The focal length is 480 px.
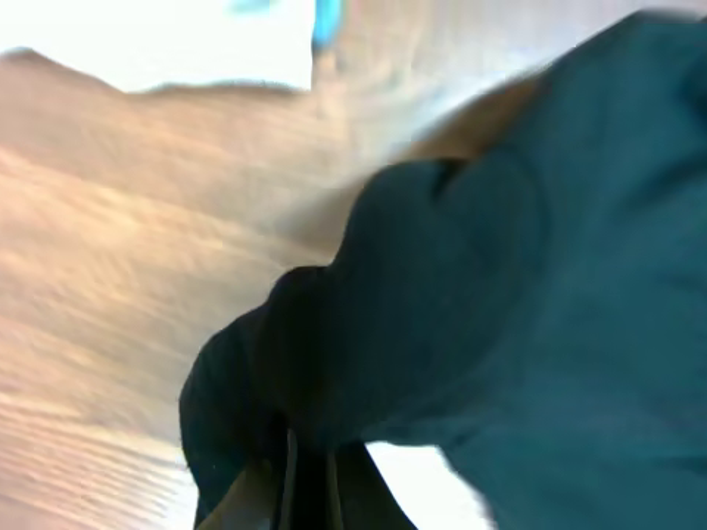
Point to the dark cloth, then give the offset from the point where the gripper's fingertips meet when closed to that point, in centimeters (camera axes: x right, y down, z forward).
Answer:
(538, 280), offset (12.0, -2.5, 20.6)

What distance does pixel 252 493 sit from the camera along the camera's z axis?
61 mm

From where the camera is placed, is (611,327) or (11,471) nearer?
(611,327)

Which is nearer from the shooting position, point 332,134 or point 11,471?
point 332,134

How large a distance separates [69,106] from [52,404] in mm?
212

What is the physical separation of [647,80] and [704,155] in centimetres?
5.6

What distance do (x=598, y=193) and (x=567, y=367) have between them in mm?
107

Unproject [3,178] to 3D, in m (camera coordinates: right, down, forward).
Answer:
(-0.249, -0.061, 0.320)

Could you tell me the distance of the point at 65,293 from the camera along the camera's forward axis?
1.063 feet

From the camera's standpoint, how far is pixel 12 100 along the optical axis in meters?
0.316

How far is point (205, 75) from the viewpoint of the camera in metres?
0.263

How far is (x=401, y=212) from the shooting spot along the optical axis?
0.974ft

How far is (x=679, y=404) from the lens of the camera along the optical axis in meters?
0.304

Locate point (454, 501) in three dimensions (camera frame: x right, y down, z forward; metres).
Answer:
(0.065, 0.155, 0.316)

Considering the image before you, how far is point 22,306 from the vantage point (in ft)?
1.070

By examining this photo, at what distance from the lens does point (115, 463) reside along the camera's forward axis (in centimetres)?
33.1

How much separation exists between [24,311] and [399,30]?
0.323 metres
